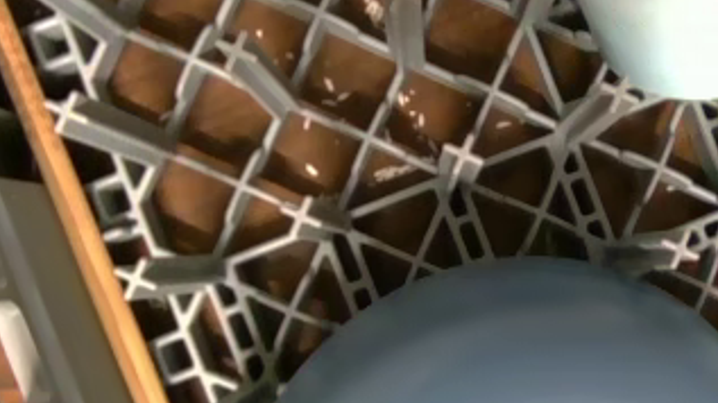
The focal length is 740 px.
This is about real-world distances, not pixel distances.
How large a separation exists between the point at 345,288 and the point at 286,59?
99 mm

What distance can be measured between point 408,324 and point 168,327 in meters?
0.126

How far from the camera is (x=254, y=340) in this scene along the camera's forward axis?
308 mm

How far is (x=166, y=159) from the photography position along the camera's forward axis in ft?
1.029

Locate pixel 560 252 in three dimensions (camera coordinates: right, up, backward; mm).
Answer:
(85, -21, -300)

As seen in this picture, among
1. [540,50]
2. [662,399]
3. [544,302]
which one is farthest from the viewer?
[540,50]

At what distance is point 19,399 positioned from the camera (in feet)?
0.866

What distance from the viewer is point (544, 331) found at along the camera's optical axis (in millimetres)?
209

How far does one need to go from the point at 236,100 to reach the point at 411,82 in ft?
0.241

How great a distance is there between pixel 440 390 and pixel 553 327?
38 mm

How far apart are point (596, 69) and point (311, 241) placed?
140 millimetres

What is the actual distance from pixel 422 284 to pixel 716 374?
0.099 m

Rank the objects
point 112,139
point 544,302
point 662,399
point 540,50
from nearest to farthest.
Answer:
point 662,399
point 544,302
point 112,139
point 540,50

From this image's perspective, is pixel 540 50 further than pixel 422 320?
Yes

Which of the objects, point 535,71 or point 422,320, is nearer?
point 422,320

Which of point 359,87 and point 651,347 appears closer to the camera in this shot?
point 651,347

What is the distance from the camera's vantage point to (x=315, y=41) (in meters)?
0.315

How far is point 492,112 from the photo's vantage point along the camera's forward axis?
30.9 cm

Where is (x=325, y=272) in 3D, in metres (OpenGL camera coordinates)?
(-0.013, -0.030, -0.308)

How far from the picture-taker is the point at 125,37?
1.061 feet

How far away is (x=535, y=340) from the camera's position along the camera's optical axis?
0.681 ft

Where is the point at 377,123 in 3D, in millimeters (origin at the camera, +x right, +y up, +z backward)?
(9, 32, -311)

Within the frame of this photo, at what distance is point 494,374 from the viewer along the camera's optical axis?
204mm
